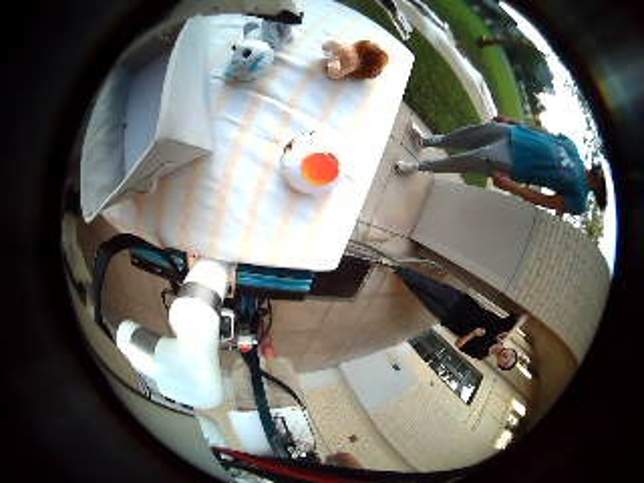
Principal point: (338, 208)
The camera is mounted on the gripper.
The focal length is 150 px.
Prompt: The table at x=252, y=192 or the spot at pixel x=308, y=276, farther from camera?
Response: The spot at pixel x=308, y=276.

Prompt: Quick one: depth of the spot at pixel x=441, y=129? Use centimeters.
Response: About 133.8 centimeters.

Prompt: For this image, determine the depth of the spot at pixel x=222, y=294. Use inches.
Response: About 9.2 inches.

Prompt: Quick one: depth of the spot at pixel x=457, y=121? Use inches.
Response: About 56.2 inches.

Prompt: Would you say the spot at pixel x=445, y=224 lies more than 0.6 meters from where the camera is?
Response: Yes.

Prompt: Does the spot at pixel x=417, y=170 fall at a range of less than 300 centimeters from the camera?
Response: Yes.

